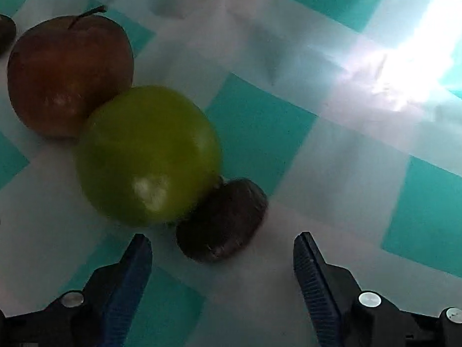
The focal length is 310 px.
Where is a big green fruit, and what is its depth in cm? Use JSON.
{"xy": [148, 152], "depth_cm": 10.5}
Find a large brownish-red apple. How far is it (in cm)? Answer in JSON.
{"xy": [69, 65], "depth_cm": 11.2}
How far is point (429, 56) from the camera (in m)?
0.14
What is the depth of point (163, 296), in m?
0.12
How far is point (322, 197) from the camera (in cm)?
13.5
